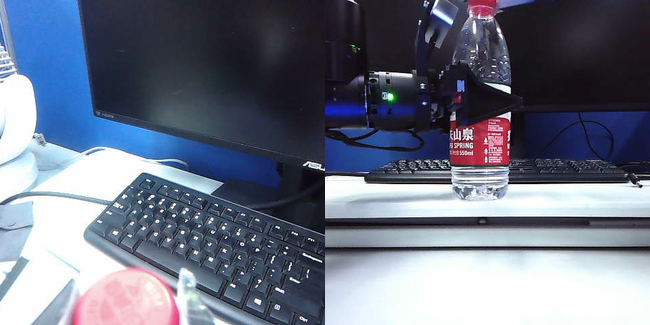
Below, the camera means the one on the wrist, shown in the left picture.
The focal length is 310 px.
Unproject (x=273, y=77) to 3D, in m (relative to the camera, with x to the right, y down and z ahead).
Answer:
(0.110, -0.085, 0.308)

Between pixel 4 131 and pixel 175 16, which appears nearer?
pixel 175 16

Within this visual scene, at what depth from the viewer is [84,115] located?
0.674 meters

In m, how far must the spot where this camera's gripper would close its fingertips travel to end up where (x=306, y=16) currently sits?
0.275

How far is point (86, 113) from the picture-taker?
0.665 meters

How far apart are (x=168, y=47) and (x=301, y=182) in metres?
0.230

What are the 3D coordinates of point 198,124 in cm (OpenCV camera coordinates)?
(4.5, -4.6, 38.0)

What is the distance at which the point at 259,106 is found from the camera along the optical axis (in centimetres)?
33.0

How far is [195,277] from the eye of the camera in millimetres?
348

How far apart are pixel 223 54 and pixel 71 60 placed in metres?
0.398

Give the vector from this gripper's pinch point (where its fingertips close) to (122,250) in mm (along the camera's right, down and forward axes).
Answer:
(-40, 74, 292)

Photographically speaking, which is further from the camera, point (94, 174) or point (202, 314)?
point (94, 174)

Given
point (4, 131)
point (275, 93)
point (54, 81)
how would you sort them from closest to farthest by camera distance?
point (275, 93)
point (4, 131)
point (54, 81)

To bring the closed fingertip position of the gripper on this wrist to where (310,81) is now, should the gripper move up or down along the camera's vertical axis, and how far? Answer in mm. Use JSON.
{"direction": "up", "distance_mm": 114}

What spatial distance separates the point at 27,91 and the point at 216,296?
1.373ft

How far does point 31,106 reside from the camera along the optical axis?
519 millimetres

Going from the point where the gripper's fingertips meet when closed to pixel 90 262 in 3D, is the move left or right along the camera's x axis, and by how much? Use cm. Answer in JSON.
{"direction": "left", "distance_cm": 8.0}

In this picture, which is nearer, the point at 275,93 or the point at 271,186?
the point at 275,93

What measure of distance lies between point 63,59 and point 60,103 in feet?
0.338

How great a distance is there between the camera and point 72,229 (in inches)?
17.22

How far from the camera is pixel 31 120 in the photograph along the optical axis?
53.0 cm

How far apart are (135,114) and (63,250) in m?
0.205

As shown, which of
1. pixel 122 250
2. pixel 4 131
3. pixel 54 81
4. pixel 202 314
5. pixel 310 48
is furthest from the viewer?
pixel 54 81

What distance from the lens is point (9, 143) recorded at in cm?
52.6

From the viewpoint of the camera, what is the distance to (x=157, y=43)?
1.162ft

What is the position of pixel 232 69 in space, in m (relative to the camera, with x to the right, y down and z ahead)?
(0.074, -0.098, 0.325)

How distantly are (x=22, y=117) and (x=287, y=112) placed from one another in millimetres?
412
